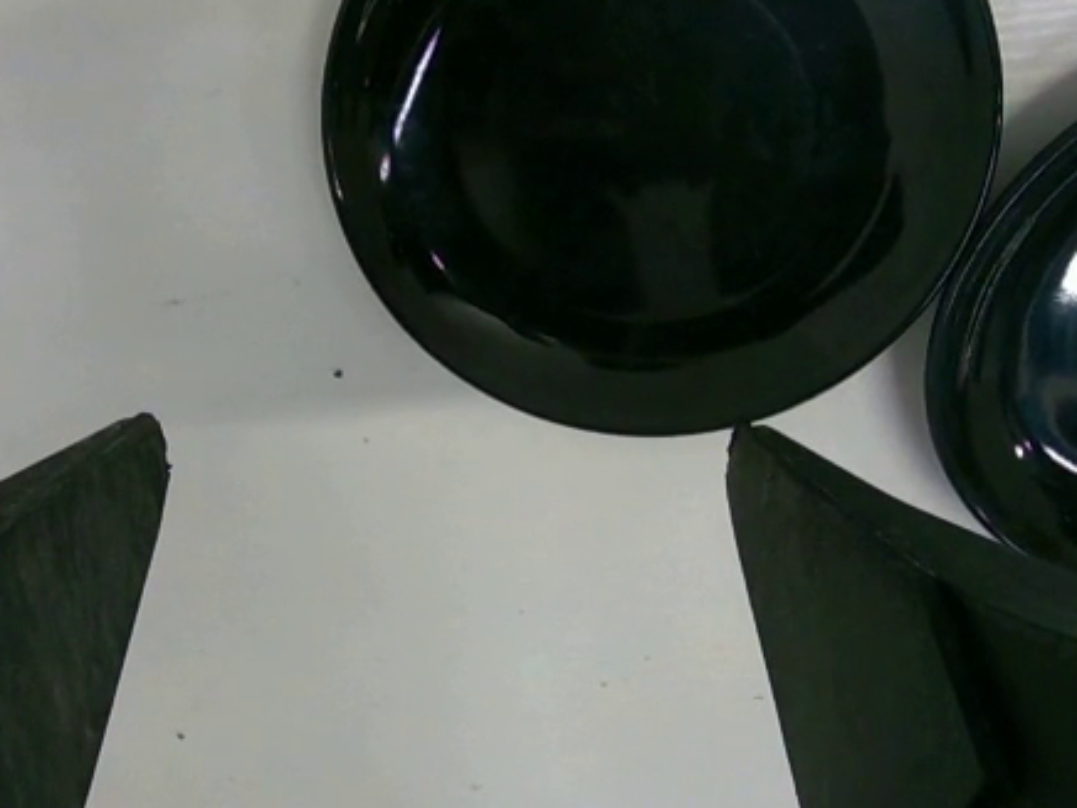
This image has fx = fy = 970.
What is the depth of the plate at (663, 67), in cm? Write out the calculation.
Real span ≈ 15.3 cm
Opposite edges: (324, 106), (999, 106)
Span in the image = 999 - 324 = 675 px
Distance = focal length * real span / span in the image = 970 * 15.3 / 675 = 22.0 cm
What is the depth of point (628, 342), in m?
0.25
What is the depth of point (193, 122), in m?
0.25
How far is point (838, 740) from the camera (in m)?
0.10
